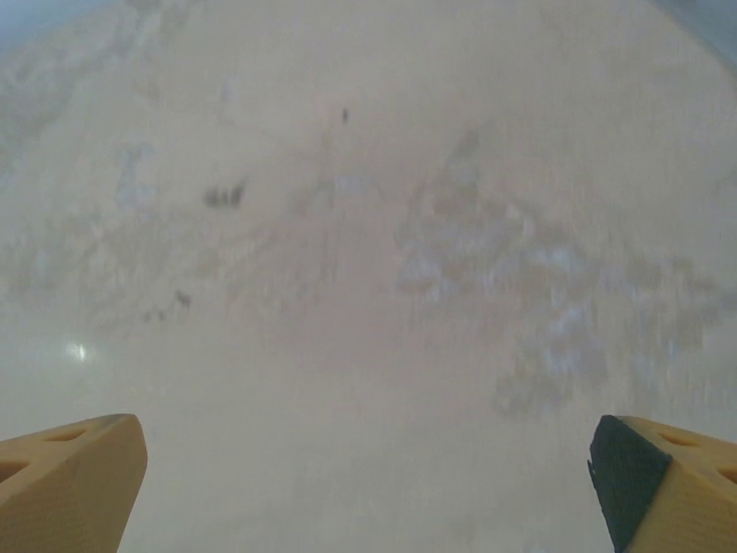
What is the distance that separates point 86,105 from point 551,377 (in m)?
0.402

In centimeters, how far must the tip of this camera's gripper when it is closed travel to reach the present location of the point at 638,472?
5.0

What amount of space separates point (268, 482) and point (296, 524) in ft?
0.082

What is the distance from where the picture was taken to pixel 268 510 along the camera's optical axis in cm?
22.7

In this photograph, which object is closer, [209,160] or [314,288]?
[314,288]

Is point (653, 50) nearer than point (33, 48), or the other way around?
point (653, 50)

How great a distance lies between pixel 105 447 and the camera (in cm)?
8.2

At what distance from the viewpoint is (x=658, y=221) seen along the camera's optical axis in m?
0.245

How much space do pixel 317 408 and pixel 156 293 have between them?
13.2cm

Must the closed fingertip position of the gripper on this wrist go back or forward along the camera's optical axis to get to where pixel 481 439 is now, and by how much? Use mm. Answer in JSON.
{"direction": "forward", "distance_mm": 127}

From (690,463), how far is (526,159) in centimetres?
23.2

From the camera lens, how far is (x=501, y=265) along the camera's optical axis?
0.828ft

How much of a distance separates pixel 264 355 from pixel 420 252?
10.7 centimetres

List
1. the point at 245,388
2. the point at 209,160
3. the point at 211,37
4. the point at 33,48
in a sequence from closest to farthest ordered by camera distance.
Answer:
the point at 245,388, the point at 209,160, the point at 211,37, the point at 33,48

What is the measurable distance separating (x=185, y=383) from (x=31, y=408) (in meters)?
0.102

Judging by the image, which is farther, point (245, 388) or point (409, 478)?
point (245, 388)

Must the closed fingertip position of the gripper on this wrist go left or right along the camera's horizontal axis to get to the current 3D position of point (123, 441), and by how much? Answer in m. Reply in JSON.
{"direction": "left", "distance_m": 0.048}

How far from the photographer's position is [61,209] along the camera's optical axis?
33.2cm

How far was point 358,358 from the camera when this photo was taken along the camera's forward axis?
24.8 centimetres

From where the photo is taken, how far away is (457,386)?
232 millimetres

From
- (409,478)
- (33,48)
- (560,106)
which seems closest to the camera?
(409,478)

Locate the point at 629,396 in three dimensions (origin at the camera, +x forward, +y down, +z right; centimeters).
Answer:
(21.5, 5.9, 12.6)

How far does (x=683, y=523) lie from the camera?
0.226ft

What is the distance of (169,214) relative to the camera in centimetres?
31.1

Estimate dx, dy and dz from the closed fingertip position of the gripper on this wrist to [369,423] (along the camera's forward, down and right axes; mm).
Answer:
(140, 43, 1)

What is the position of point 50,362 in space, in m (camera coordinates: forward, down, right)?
(0.284, 0.056, -0.199)

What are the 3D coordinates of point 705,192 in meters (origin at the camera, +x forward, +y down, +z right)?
(0.246, -0.044, 0.186)
